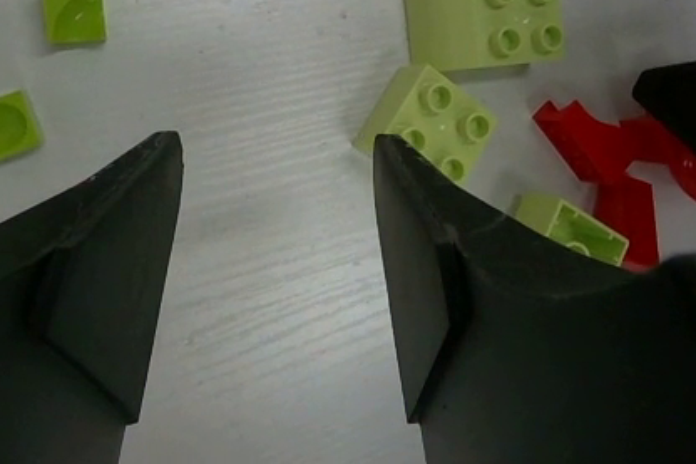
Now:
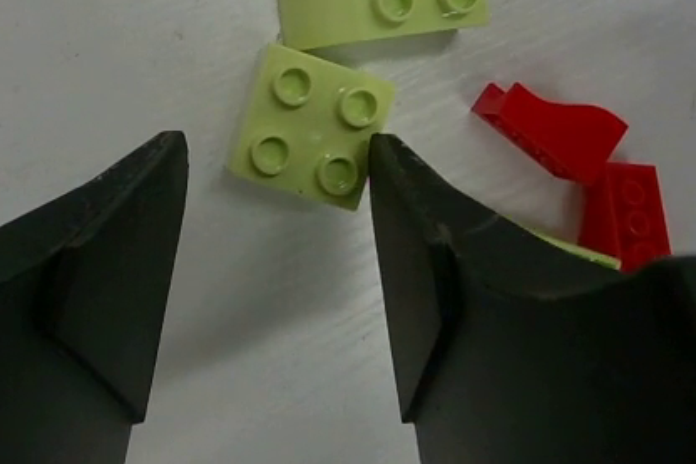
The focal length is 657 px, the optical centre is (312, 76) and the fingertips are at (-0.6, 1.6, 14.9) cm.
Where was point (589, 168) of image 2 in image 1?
[613, 173]
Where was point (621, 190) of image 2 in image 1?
[629, 196]
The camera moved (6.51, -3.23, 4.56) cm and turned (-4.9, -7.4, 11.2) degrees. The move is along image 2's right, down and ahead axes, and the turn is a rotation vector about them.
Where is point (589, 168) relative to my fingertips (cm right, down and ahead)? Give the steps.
Same point in image 1: (613, 173)
Lens distortion: small
With the camera's turn undone = (613, 173) rotated by (4.9, 7.4, -11.2) degrees = (729, 49)
Parallax in x = 729 - 589 = 140 px
Pixels from centre = 729 - 312 = 417 px
Depth = (focal length * move right - pixels from centre * move ahead) / parallax = (657 * 6.51 - 417 * 4.56) / 140 = (4277.07 - 1901.52) / 140 = 2375.55 / 140 = 17.0 cm
Right of the camera = (x - centre x) * depth / focal length = (589 - 312) * 17.0 / 657 = 7.2 cm
Down from the camera = (y - centre y) * depth / focal length = (168 - 76) * 17.0 / 657 = 2.4 cm
Offset = (right, down, depth) - fingertips = (7.2, 2.4, 17.0) - (-0.6, 1.6, 14.9) = (7.8, 0.8, 2.1) cm
If I closed now, would that point be between the fingertips? no
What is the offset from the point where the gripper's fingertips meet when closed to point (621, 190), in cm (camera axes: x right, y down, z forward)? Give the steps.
Same point in image 1: (629, 196)
Lens distortion: small
With the camera's turn undone = (629, 196) rotated by (4.9, 7.4, -11.2) degrees = (751, 69)
Parallax in x = 751 - 621 = 130 px
Pixels from centre = 751 - 312 = 439 px
Depth = (focal length * move right - pixels from centre * move ahead) / parallax = (657 * 6.51 - 439 * 4.56) / 130 = (4277.07 - 2001.84) / 130 = 2275.23 / 130 = 17.5 cm
Right of the camera = (x - centre x) * depth / focal length = (621 - 312) * 17.5 / 657 = 8.2 cm
Down from the camera = (y - centre y) * depth / focal length = (190 - 76) * 17.5 / 657 = 3.0 cm
Offset = (right, down, depth) - fingertips = (8.2, 3.0, 17.5) - (-0.6, 1.6, 14.9) = (8.8, 1.4, 2.6) cm
If I closed now, would that point be between the fingertips? no
